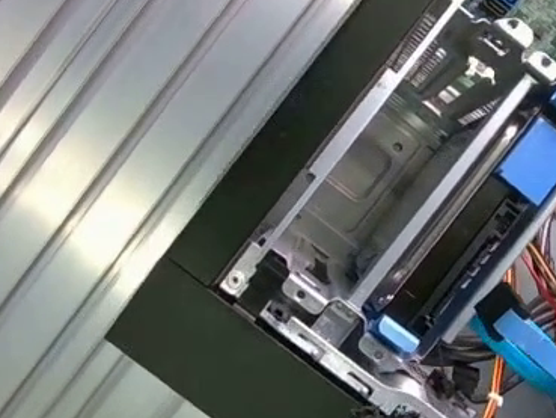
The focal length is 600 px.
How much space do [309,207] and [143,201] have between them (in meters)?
0.103

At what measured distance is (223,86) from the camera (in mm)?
376

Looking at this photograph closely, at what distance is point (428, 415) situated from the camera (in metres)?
0.206

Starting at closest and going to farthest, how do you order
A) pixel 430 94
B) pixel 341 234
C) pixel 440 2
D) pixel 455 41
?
pixel 440 2 < pixel 455 41 < pixel 430 94 < pixel 341 234

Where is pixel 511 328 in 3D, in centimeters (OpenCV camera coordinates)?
(7.1, 3.6, 17.4)

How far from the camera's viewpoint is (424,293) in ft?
0.721

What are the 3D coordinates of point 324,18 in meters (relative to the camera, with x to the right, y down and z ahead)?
(0.030, -0.118, 0.371)

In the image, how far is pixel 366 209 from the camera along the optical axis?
1.222ft

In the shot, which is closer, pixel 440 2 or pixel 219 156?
pixel 440 2

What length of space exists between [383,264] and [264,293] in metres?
0.046

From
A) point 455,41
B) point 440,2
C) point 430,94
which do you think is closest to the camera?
point 440,2

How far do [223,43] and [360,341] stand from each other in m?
0.229

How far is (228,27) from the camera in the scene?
375mm

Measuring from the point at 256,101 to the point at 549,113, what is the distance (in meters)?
0.201

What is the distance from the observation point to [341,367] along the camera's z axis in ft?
0.680

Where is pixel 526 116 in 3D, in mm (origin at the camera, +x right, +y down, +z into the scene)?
(95, -35, 219)

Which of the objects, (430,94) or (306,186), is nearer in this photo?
(306,186)

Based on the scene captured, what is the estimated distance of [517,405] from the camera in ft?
1.203

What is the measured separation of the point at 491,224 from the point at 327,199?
0.536 ft

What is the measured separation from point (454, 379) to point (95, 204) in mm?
239

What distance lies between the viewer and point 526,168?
0.694 feet

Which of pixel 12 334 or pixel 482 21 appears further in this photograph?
pixel 12 334

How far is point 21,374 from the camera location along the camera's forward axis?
389mm
